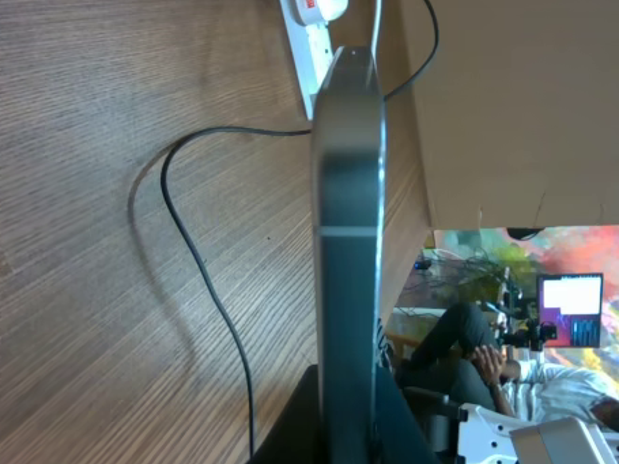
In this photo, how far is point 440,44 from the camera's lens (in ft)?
2.52

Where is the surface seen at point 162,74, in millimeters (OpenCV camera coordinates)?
(-105, -114, 328)

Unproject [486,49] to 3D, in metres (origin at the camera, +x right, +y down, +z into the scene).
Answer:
(0.307, -0.316, 0.736)

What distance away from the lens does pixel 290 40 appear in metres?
0.47

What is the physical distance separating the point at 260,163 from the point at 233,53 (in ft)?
0.33

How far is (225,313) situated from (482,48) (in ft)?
2.11

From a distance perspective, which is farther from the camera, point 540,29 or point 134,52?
point 540,29

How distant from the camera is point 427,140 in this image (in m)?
0.87

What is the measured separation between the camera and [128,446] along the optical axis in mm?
307

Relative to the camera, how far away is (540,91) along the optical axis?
72.5 centimetres

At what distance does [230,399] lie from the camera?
15.55 inches

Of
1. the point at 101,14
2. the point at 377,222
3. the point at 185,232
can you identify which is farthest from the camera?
the point at 185,232

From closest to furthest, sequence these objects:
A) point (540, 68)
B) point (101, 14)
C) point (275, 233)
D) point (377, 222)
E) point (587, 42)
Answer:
point (377, 222) < point (101, 14) < point (275, 233) < point (587, 42) < point (540, 68)

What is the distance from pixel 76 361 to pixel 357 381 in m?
0.26

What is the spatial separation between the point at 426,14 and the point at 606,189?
17.86 inches

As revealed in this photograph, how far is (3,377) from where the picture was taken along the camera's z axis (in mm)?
242

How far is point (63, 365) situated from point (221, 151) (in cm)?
19.7

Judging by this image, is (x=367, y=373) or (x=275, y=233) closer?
(x=367, y=373)

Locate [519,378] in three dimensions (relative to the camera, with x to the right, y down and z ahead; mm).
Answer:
(905, 635, 1819)

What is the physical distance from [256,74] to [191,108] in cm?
9.8

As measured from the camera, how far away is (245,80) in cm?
40.9

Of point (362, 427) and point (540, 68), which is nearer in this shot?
point (362, 427)

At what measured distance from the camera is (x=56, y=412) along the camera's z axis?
0.27 meters
